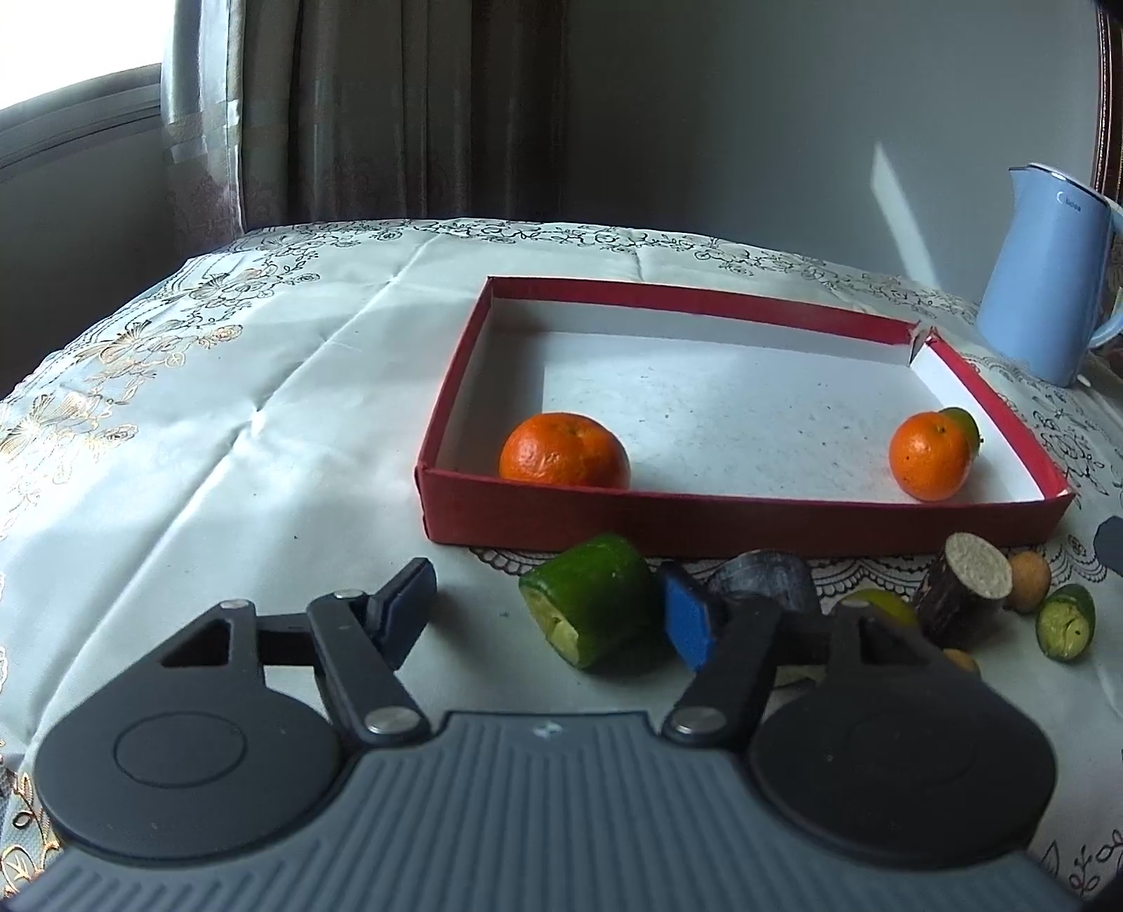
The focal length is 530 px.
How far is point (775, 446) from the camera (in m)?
0.24
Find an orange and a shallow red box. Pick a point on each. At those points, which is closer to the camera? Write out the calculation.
Orange: pixel (555, 447), depth ≈ 17.1 cm
Shallow red box: pixel (754, 416), depth ≈ 25.6 cm
Comparison: 17.1 < 25.6
Answer: orange
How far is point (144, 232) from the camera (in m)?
0.56
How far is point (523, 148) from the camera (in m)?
1.09
